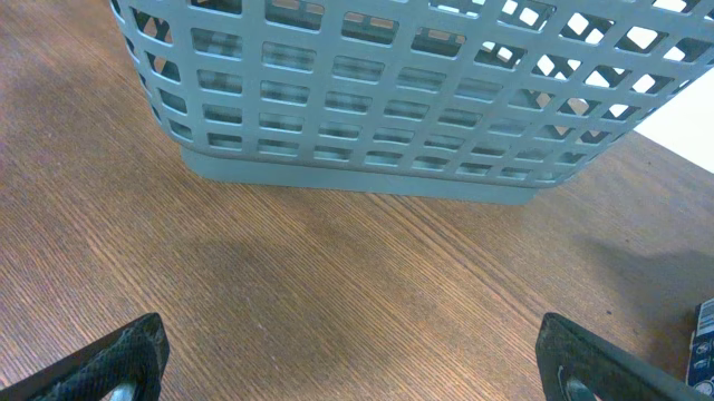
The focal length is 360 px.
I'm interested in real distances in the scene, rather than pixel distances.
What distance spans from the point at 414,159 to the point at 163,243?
17.9 cm

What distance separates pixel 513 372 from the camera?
233mm

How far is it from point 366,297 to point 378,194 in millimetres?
96

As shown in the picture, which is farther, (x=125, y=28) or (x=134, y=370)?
(x=125, y=28)

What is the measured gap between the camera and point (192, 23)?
0.550 ft

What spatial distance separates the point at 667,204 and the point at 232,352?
1.573 feet

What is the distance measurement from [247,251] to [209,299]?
0.040m

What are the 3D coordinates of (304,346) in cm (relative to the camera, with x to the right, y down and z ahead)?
(-2.9, 8.7, 21.2)

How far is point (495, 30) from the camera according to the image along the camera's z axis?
7.03 inches

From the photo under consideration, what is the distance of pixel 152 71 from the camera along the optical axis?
0.197 meters

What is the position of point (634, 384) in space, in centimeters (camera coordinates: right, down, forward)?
(4.9, 3.3, 6.3)

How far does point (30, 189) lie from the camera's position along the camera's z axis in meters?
0.235

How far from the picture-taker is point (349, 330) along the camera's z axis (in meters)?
0.225

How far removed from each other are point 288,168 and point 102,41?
0.254 metres

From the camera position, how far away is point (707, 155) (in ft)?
1.596

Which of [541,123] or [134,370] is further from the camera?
[541,123]

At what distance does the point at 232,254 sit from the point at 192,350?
0.064 metres

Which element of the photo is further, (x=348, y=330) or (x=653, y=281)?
(x=653, y=281)

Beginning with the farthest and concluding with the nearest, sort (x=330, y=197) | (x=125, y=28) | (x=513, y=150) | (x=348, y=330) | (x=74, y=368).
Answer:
(x=330, y=197) → (x=513, y=150) → (x=348, y=330) → (x=125, y=28) → (x=74, y=368)

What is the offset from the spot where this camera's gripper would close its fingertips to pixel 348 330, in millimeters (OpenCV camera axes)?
(-3, 47, 131)

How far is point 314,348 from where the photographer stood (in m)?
0.213

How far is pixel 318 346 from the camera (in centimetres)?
21.4

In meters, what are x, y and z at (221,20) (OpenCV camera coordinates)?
(-0.061, -0.083, 0.166)

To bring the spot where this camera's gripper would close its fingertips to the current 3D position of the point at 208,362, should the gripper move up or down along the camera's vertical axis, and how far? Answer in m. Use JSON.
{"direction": "down", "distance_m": 0.054}

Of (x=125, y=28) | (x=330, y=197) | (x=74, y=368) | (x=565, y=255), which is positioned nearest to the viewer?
(x=74, y=368)

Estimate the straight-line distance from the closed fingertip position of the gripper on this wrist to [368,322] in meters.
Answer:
0.144

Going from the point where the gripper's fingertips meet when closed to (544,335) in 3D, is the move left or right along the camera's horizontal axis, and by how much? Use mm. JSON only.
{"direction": "right", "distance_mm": 49}
